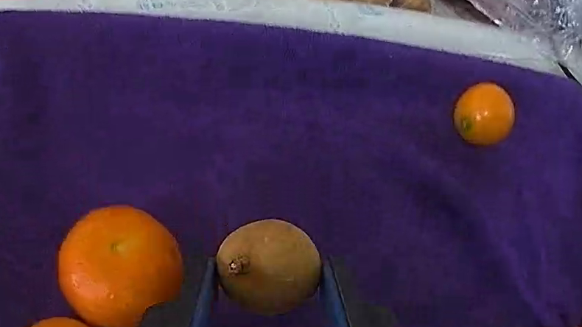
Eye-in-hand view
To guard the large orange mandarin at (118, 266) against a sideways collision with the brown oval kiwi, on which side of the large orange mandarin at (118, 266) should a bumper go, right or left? Right
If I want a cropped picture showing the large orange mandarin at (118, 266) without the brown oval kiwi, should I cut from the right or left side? Right
